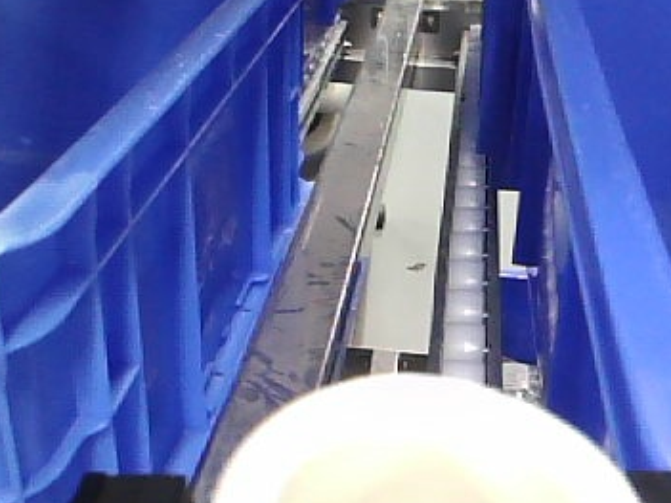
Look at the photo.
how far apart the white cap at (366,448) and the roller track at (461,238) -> ~447 millimeters
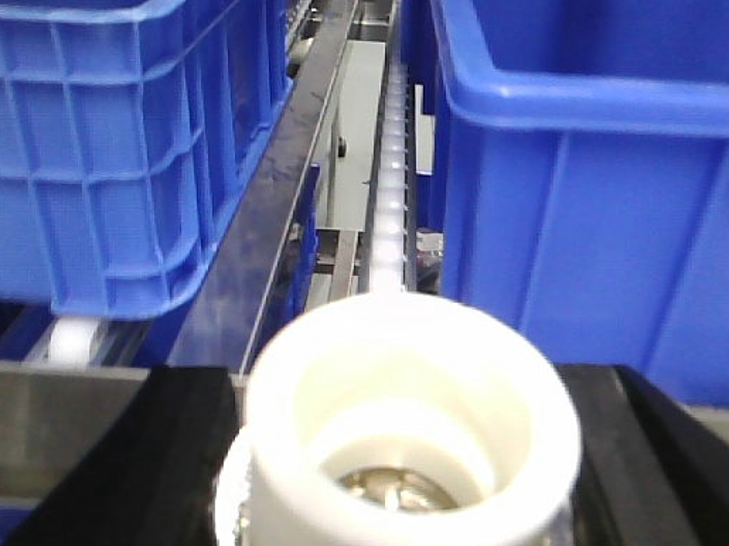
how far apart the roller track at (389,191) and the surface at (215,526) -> ~429 millimeters
